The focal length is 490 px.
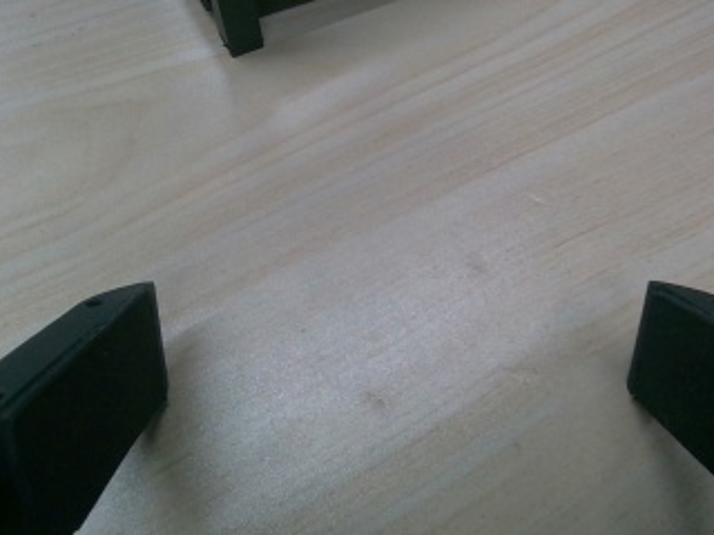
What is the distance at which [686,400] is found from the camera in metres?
0.084

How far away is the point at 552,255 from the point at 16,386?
0.131 metres

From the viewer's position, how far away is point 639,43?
0.599ft

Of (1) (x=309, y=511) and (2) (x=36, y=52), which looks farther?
(2) (x=36, y=52)

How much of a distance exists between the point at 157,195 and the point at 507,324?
0.111 meters

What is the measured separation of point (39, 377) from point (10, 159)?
126mm

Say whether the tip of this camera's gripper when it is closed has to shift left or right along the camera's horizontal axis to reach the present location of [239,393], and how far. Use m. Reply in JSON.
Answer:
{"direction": "left", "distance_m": 0.038}

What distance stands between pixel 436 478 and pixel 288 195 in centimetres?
9.0

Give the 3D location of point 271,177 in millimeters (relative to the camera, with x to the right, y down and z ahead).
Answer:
(-27, -29, 153)

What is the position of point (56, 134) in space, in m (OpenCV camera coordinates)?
(-0.100, -0.044, 0.159)

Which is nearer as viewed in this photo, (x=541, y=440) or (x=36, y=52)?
(x=541, y=440)

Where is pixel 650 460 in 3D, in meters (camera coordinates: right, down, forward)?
(0.067, 0.044, 0.111)

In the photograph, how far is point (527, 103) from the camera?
0.551ft

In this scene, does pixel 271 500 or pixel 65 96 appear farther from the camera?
pixel 65 96

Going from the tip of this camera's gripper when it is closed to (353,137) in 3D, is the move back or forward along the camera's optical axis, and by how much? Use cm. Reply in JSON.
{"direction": "forward", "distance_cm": 4.6}

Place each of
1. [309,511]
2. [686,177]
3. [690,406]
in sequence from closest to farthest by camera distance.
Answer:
[690,406]
[309,511]
[686,177]

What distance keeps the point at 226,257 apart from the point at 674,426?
0.373ft

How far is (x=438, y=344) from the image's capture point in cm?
13.1

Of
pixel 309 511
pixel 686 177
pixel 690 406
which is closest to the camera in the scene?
pixel 690 406

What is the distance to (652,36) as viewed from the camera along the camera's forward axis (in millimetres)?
184

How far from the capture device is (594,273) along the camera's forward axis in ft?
0.462

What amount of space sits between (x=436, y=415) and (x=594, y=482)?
40 millimetres

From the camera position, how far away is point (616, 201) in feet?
0.497

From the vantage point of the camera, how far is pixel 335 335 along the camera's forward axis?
5.17 inches

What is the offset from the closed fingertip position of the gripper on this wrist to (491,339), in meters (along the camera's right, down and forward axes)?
(0.029, 0.012, 0.018)

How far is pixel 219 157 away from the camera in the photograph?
15.6 cm

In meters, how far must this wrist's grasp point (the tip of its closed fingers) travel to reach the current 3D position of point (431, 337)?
0.025
